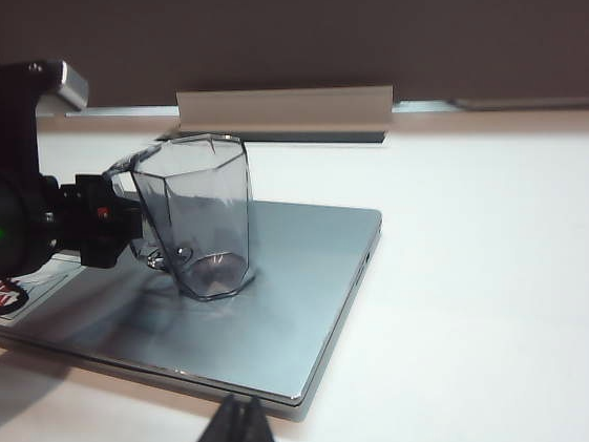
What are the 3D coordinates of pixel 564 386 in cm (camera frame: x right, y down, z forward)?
(15.5, 9.5, 27.6)

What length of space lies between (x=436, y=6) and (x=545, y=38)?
14.7cm

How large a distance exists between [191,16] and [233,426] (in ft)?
2.56

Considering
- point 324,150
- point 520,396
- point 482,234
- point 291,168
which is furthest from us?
point 324,150

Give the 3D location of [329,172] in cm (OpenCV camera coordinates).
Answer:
(4.2, -5.9, 58.3)

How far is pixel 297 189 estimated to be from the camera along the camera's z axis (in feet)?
1.80

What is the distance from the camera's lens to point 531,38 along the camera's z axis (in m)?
0.64

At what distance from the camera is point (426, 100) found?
0.73 metres

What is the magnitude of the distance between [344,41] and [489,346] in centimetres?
53.4

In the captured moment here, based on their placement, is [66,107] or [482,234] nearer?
[66,107]

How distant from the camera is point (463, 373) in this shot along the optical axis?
29.2cm

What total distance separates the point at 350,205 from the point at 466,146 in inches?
8.15

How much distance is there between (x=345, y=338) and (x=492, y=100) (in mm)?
512

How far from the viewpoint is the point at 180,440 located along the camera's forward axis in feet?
0.89

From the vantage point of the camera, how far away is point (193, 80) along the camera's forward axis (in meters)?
0.83

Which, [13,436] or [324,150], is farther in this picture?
[324,150]

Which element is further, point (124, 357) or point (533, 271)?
point (533, 271)

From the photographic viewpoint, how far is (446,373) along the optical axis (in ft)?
0.96

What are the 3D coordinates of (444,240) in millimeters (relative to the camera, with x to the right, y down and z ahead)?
(132, 18, 423)

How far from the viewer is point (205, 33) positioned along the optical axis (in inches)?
30.44

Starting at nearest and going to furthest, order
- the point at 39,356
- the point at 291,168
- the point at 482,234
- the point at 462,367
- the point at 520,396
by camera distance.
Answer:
the point at 520,396 → the point at 462,367 → the point at 39,356 → the point at 482,234 → the point at 291,168

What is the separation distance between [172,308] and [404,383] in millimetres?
169

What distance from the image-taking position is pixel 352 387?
0.29 meters
